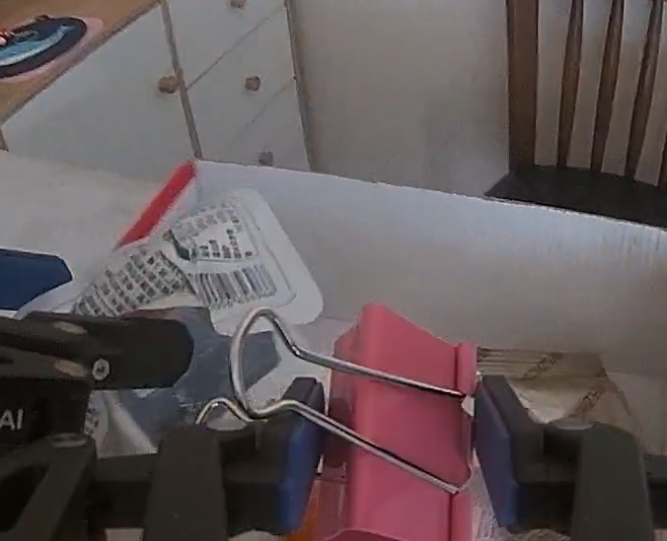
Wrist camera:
**What is the direct line distance between the spot at (x=57, y=247) and the spot at (x=328, y=12) in inches?**
approx. 28.7 inches

**What distance is there between the spot at (x=629, y=120) and the spot at (x=333, y=119) in inches?**
approx. 19.9 inches

**Please give distance of the spot at (x=548, y=305) from the spot at (x=313, y=87). Give it in inches.**
approx. 36.4 inches

